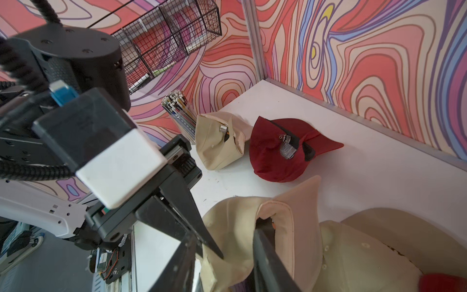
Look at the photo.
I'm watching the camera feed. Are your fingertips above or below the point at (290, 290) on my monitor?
Above.
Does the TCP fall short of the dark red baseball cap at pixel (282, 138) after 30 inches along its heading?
No.
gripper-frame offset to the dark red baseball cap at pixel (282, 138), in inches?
Right by 6.3 inches / down by 4.0 inches / forward by 14.3 inches.
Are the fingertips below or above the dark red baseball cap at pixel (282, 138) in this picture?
Below.
